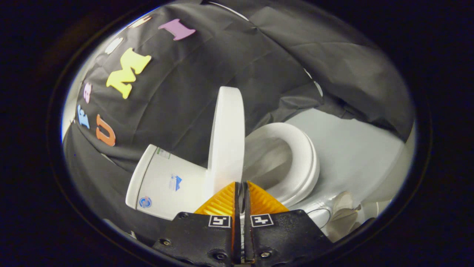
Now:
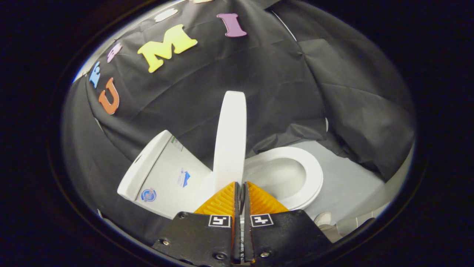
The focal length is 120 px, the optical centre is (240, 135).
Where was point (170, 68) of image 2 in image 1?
[139, 88]
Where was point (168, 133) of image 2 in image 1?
[152, 146]
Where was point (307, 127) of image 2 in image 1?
[299, 96]
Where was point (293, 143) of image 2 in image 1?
[290, 116]
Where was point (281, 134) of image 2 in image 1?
[275, 110]
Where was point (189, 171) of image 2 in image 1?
[181, 175]
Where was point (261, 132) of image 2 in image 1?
[253, 115]
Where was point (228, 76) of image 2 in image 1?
[195, 74]
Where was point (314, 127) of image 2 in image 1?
[306, 94]
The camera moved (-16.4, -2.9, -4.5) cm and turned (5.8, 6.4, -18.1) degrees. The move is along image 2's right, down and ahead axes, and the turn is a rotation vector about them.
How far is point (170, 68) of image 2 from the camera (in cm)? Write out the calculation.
Match in image 1: (139, 88)
Lens distortion: too large to triangulate
Estimated depth ≈ 60.0 cm
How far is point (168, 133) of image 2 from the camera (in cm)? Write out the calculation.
Match in image 1: (152, 146)
Lens distortion: too large to triangulate
Estimated depth ≈ 47.0 cm
